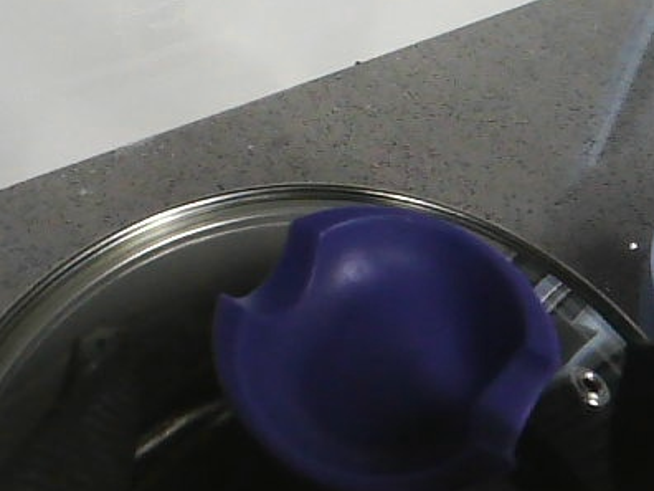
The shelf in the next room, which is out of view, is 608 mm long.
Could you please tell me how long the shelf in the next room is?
The shelf in the next room is 608 mm long.
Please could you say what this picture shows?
The picture shows a close view of a purple-blue, notched, hollowed piece above a round metal-rimmed lid on a grey speckled counter.
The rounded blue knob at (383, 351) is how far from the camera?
148 millimetres
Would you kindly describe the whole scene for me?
A rounded purple-blue object with a hollow top and notched sides sits over a round, shiny lid with a metal rim. Behind it is a grey speckled countertop, with a plain white surface beyond its edge.
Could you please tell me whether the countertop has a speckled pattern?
Yes, the countertop is speckled.
